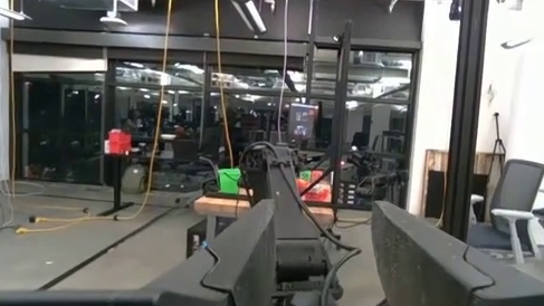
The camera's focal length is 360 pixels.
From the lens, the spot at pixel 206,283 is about 6.0 cm away.
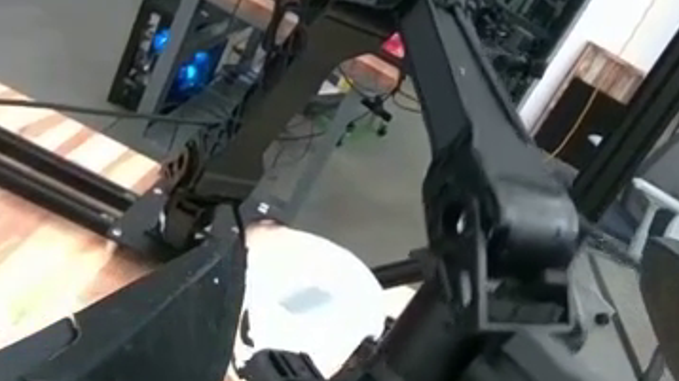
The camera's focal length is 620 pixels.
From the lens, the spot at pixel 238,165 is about 64.3 cm away.
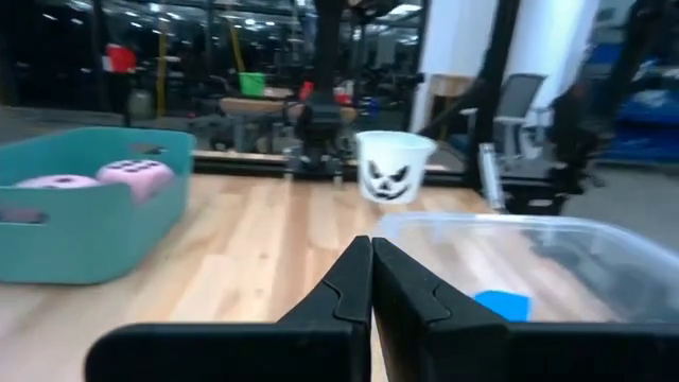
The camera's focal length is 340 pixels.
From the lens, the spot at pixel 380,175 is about 65.0 cm away.
